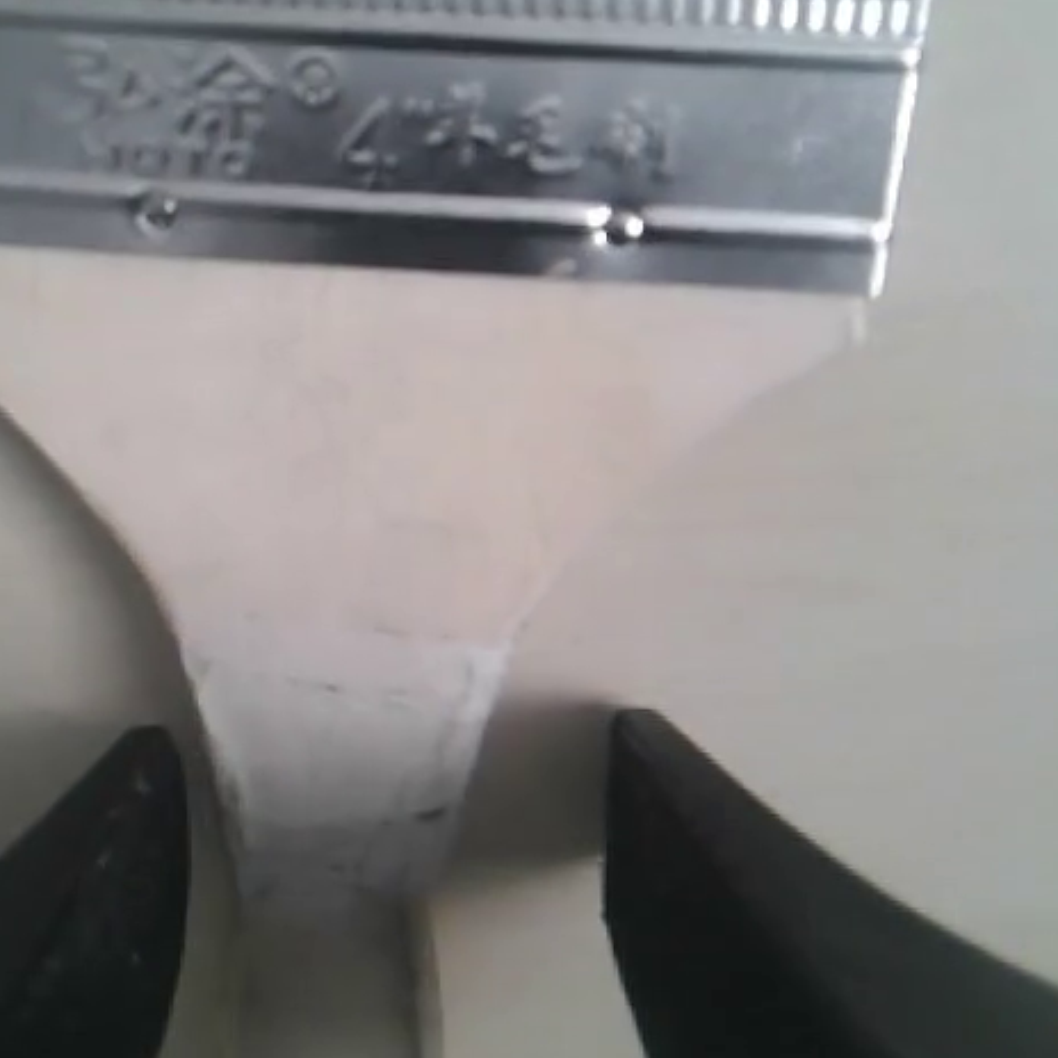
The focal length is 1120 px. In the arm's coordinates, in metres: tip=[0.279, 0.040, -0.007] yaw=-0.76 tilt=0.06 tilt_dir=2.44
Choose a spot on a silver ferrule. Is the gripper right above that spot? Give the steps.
Silver ferrule: pixel (379, 135)
Spot straight below the gripper: (389, 805)
Error right in the image ≈ -0.003 m
Error up in the image ≈ 0.068 m
Image right, in the arm's axes = (cos(yaw), sin(yaw)) = (cos(-0.76), sin(-0.76)) = (0.725, -0.689)
Image up, in the arm's axes = (-sin(yaw), cos(yaw)) = (0.689, 0.725)
Move = error right × image right + error up × image up = -0.003 × (0.725, -0.689) + 0.068 × (0.689, 0.725) = (0.045, 0.051) m
Goal = tip + move = (0.279, 0.040) + (0.045, 0.051) = (0.324, 0.091) m
Distance to move = √(0.045² + 0.051²) = 0.068 m
Lined up (within 0.02 m)? 0.068 ≥ 0.02, so no
